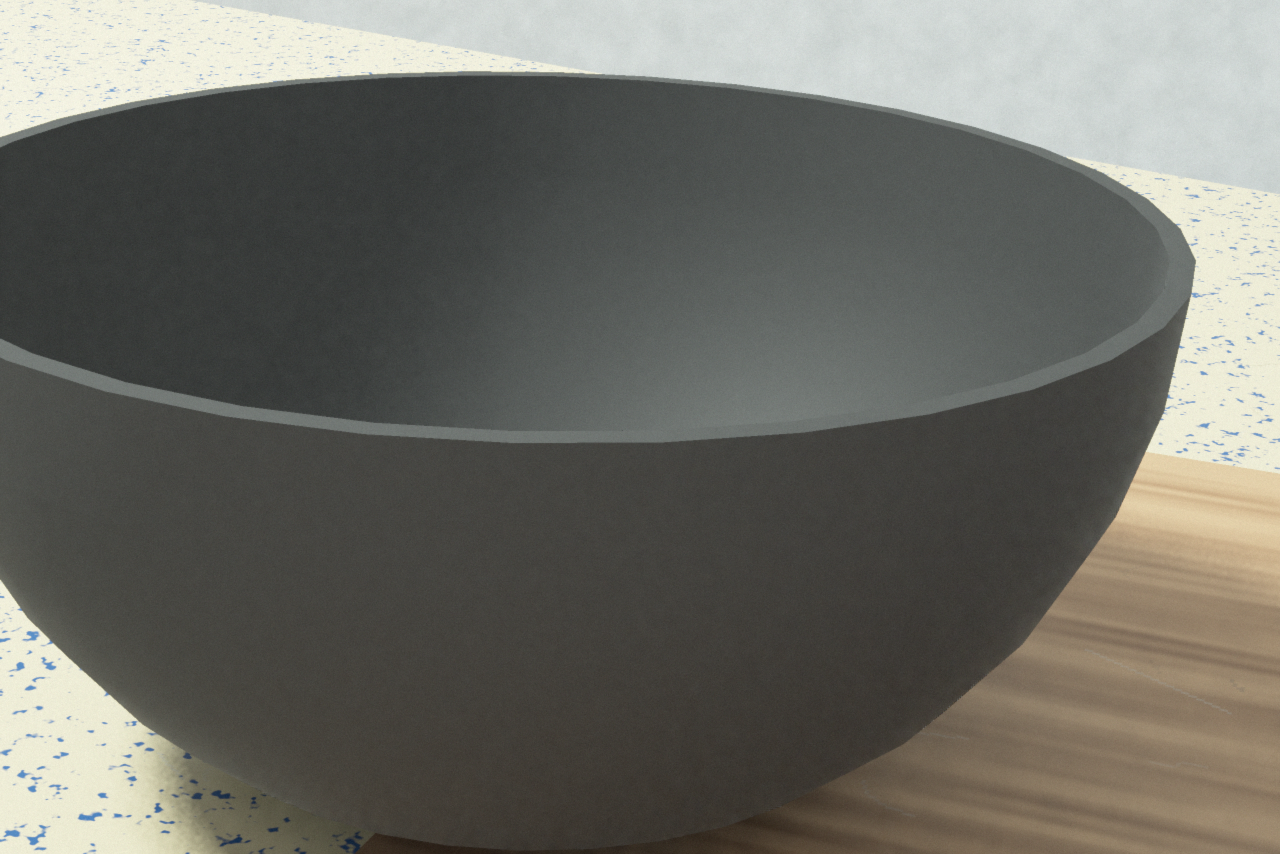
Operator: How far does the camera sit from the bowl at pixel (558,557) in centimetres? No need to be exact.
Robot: I'd say 22 centimetres.
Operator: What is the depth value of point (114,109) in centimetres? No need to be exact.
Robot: It's roughly 33 centimetres from the lens.
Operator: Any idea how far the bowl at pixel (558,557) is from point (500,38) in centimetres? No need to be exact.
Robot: My estimate is 382 centimetres.
